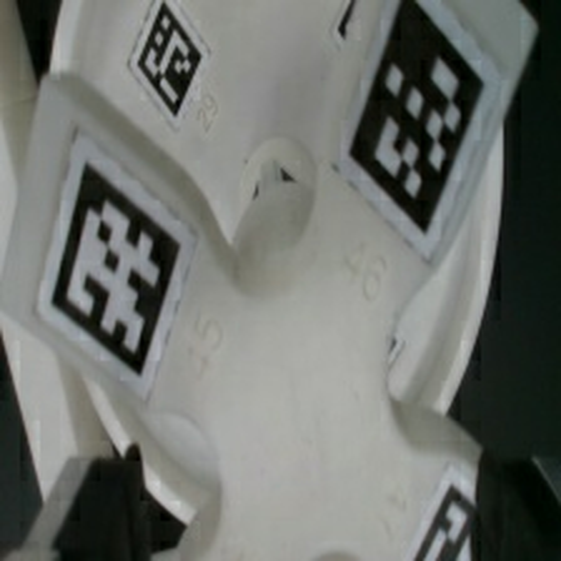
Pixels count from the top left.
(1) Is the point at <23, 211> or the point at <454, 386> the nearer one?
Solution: the point at <23, 211>
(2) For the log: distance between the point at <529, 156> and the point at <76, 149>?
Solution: about 0.201 m
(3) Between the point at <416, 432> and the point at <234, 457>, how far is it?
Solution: about 0.043 m
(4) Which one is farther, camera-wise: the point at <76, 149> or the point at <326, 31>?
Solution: the point at <326, 31>
